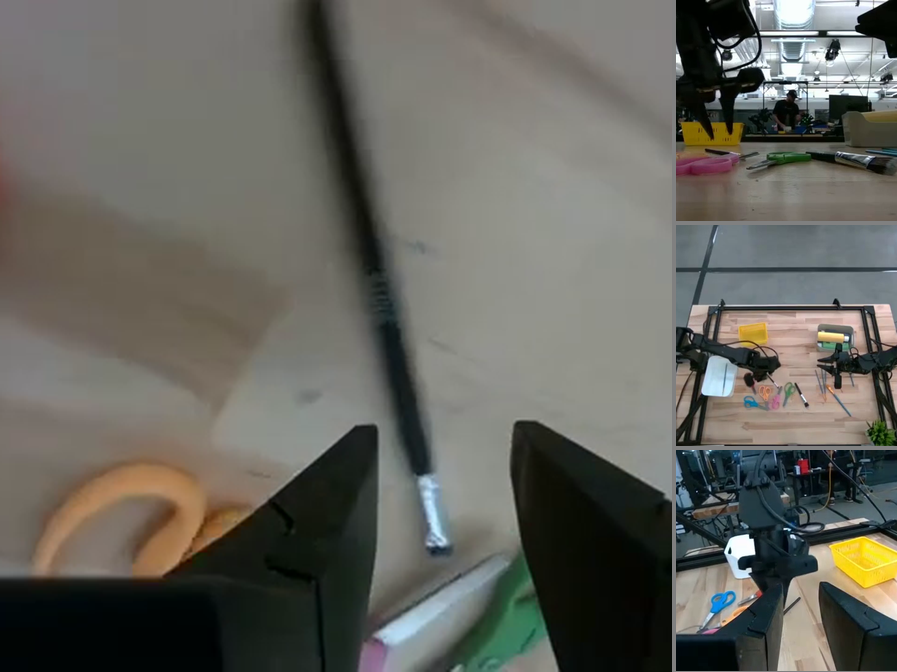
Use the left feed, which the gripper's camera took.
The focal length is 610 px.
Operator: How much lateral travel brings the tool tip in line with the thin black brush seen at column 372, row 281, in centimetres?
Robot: left: 1.4
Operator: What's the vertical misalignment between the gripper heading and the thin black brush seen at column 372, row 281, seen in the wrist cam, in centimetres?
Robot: up: 2.6
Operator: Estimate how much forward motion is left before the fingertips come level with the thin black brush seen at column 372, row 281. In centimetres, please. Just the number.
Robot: 2.0
